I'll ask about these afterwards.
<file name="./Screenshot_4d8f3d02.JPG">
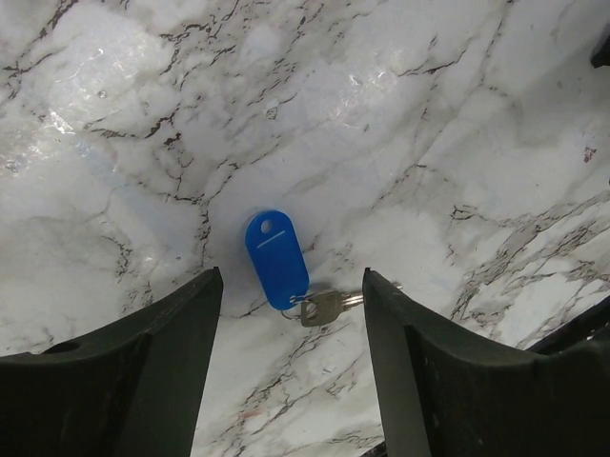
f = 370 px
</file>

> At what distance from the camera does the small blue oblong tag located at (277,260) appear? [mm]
~160 mm
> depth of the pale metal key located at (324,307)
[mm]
~182 mm
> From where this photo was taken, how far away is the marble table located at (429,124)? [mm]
~155 mm
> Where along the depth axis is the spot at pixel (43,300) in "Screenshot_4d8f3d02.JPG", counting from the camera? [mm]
~151 mm
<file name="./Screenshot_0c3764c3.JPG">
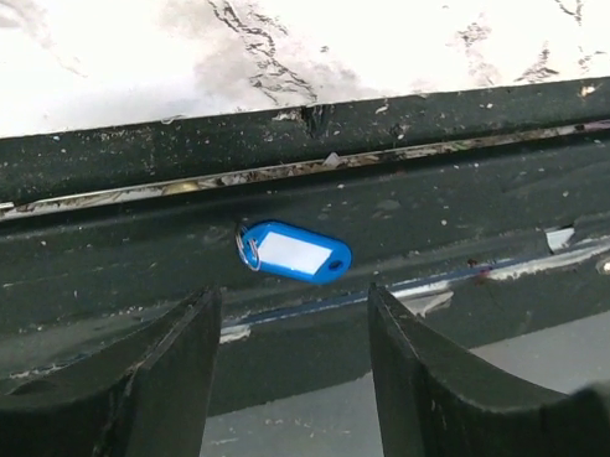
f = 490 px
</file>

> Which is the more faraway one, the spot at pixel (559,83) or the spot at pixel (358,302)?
the spot at pixel (358,302)
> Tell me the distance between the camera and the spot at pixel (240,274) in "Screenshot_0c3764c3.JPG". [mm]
~190 mm
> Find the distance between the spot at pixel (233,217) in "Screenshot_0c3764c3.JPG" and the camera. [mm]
~174 mm
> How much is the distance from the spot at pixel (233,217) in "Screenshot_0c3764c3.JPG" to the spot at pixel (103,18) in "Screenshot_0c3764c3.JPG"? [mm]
~75 mm
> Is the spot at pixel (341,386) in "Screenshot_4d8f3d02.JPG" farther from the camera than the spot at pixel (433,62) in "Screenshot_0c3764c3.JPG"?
yes
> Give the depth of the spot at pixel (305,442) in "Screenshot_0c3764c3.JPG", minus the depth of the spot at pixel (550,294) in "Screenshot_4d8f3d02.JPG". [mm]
62 mm
